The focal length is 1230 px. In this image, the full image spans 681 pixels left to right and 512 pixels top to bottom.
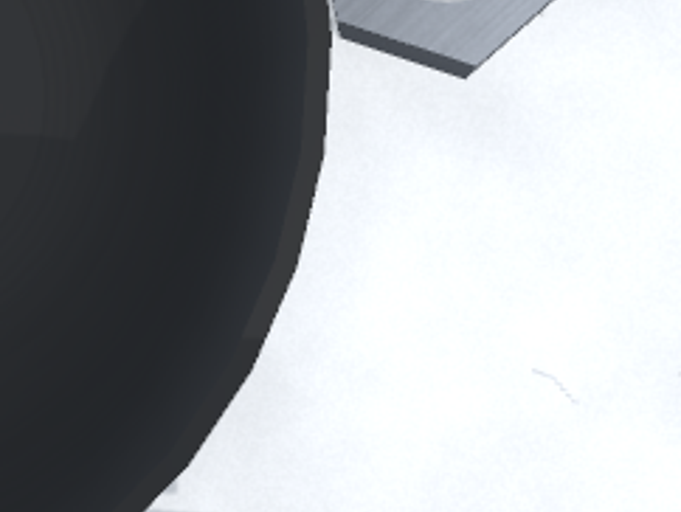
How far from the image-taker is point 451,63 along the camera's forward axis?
194 mm

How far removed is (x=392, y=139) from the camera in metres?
0.209

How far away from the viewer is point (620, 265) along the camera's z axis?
0.210 metres

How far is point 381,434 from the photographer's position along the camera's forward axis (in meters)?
0.212

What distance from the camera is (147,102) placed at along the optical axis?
0.198 meters

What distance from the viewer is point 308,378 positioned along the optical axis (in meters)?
0.211
